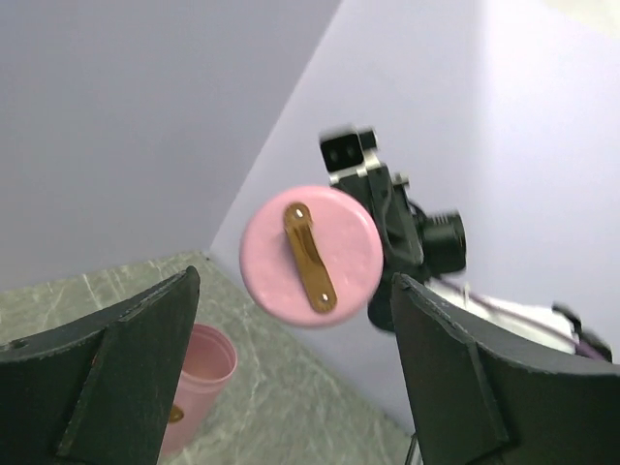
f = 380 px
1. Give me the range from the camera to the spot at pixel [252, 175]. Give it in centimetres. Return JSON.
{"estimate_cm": 99.6}
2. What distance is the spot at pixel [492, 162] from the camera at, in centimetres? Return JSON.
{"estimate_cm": 76.3}
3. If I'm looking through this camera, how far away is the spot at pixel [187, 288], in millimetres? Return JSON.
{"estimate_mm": 137}
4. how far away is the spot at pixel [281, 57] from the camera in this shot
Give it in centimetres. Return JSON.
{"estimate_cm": 81.8}
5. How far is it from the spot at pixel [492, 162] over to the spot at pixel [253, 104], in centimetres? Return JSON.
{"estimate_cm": 52.1}
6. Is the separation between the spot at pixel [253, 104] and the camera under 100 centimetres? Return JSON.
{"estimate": true}
